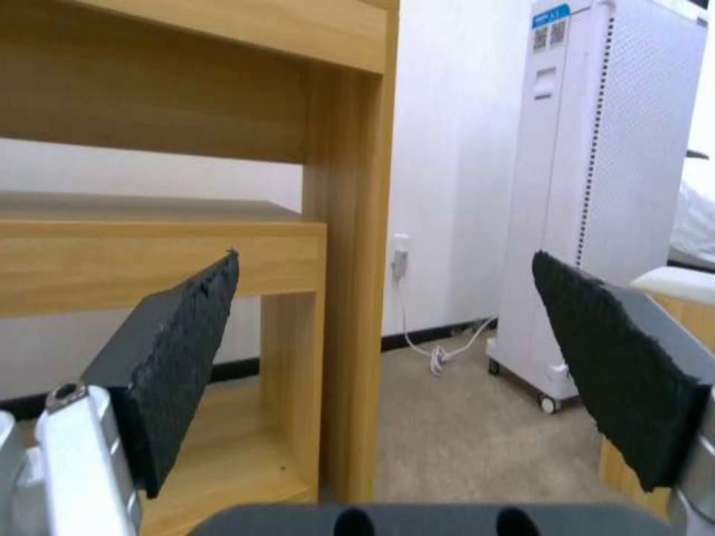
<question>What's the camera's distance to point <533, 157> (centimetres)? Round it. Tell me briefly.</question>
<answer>In this image, the depth of point <533, 157> is roughly 116 centimetres.</answer>
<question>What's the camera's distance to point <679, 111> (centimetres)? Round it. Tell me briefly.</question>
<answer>In this image, the depth of point <679, 111> is roughly 117 centimetres.</answer>
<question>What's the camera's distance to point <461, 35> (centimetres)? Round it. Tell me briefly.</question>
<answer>In this image, the depth of point <461, 35> is roughly 146 centimetres.</answer>
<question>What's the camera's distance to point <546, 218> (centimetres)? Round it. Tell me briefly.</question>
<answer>In this image, the depth of point <546, 218> is roughly 113 centimetres.</answer>
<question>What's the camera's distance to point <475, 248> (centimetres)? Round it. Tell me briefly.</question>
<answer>In this image, the depth of point <475, 248> is roughly 169 centimetres.</answer>
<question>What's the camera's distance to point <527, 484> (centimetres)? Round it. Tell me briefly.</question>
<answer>In this image, the depth of point <527, 484> is roughly 94 centimetres.</answer>
